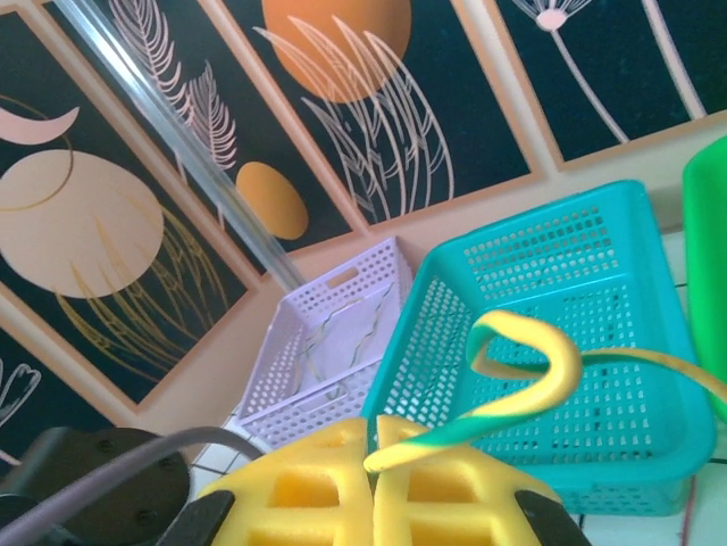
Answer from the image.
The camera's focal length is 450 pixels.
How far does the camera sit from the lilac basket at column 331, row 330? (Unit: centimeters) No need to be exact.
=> 82 cm
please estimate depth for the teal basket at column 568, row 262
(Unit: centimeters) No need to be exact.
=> 54 cm
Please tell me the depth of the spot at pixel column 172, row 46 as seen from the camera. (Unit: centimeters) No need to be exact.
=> 76 cm
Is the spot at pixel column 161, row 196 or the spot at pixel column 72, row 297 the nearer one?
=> the spot at pixel column 72, row 297
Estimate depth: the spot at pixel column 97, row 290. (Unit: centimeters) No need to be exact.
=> 75 cm
